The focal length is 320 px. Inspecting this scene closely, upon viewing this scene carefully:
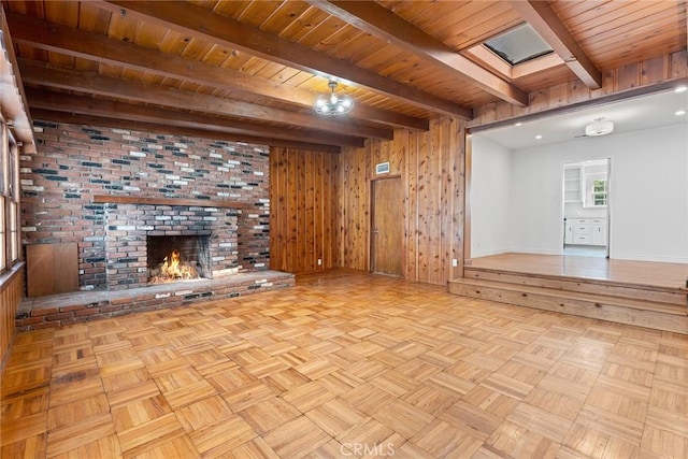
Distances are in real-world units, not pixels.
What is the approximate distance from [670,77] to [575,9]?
66.0 inches

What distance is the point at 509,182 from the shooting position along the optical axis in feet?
22.1

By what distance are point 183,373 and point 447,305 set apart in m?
2.91

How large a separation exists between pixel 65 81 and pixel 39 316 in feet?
7.50

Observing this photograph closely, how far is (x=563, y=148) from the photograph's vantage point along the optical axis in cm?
613

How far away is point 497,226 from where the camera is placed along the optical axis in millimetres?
6375

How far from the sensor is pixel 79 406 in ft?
6.07

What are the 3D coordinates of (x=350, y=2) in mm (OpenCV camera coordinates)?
(45, -1460, 2084)

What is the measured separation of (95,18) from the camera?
2.36m

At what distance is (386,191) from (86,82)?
4.46 metres

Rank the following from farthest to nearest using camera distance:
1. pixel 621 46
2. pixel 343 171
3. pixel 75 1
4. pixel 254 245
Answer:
1. pixel 343 171
2. pixel 254 245
3. pixel 621 46
4. pixel 75 1

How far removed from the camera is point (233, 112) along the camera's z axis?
157 inches

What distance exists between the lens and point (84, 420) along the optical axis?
5.65 ft

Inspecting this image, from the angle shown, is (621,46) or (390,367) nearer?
(390,367)

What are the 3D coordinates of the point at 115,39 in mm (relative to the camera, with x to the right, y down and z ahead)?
(-1846, -1537, 2615)

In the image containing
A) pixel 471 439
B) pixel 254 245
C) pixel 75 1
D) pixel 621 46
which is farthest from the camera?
pixel 254 245

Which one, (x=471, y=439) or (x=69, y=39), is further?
(x=69, y=39)

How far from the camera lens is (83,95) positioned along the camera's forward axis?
12.1 feet

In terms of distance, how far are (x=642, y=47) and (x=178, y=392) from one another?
470 centimetres

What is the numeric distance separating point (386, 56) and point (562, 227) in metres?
5.24

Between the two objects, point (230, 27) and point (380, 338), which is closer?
point (230, 27)

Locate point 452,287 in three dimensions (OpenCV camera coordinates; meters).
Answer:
(1.54, 0.83, 4.60)

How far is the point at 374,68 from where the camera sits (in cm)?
323
